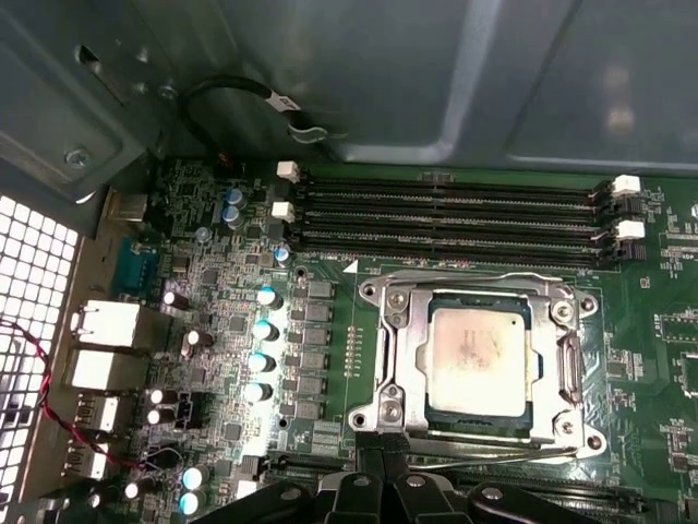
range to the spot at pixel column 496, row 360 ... 17.5 cm.
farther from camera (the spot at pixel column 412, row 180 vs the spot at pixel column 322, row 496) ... The spot at pixel column 412, row 180.
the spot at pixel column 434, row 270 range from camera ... 19.4 cm.
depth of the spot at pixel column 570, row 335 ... 17.8 cm.
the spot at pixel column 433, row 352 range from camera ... 17.9 cm.
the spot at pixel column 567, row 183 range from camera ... 19.9 cm.
